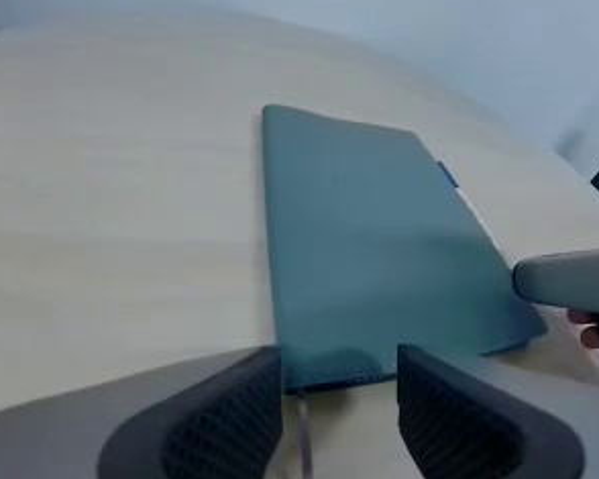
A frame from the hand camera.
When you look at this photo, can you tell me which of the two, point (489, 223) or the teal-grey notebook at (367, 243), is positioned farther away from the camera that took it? Point (489, 223).
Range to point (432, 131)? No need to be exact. About 354 mm.
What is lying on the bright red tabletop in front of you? The tabletop is pale beige, not red; a notebook lies on it.
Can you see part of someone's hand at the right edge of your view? Yes, some fingertips are visible at the right edge.
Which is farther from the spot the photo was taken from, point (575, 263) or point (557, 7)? Point (557, 7).
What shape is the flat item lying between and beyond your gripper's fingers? It is rectangular.
